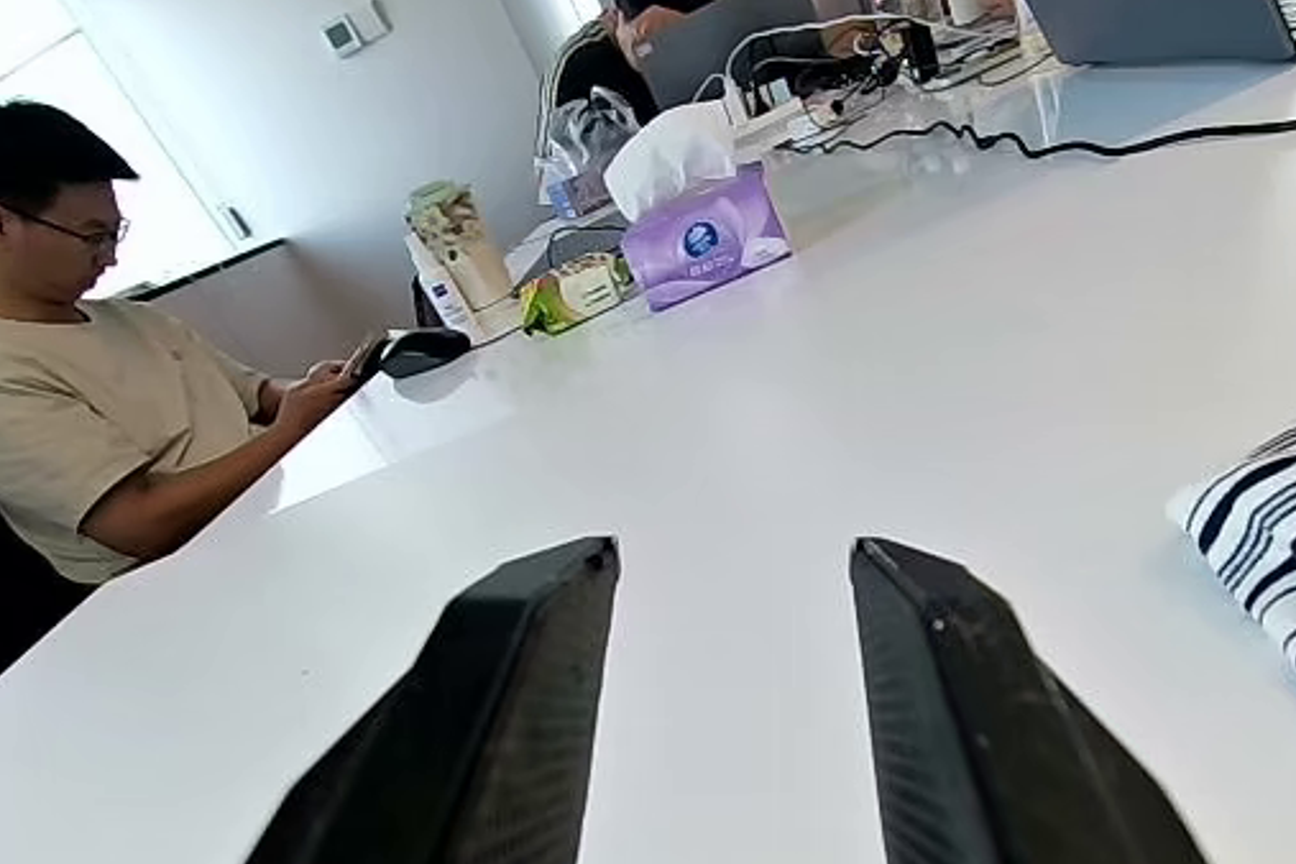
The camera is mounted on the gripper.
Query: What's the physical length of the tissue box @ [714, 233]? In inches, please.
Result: close to 4.4 in
